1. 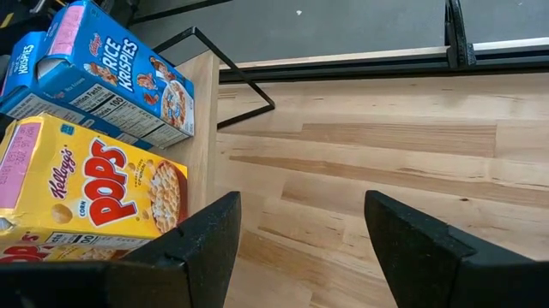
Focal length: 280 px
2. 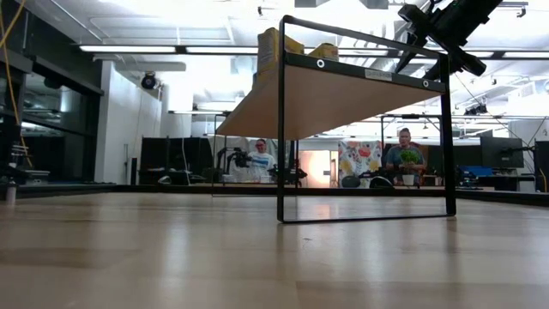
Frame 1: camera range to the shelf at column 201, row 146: 275 mm
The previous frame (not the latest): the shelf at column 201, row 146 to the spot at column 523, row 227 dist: 311 mm
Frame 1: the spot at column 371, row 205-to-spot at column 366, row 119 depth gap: 262 mm
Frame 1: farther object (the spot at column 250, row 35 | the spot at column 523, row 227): the spot at column 250, row 35
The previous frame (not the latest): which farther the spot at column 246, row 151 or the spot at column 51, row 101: the spot at column 246, row 151
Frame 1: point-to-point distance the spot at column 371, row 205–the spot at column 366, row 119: 281 mm
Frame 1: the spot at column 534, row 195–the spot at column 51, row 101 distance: 417 mm
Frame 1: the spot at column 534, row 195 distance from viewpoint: 257 mm
